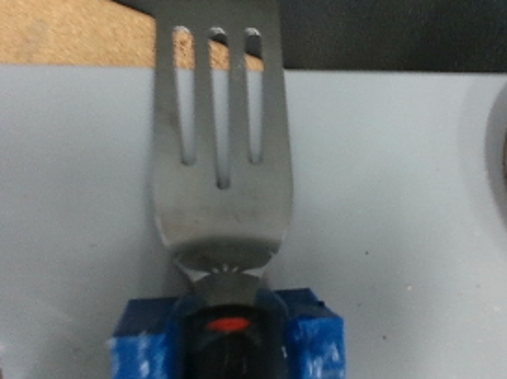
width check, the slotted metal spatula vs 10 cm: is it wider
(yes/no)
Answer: no
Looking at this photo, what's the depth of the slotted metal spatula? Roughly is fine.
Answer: 17 cm
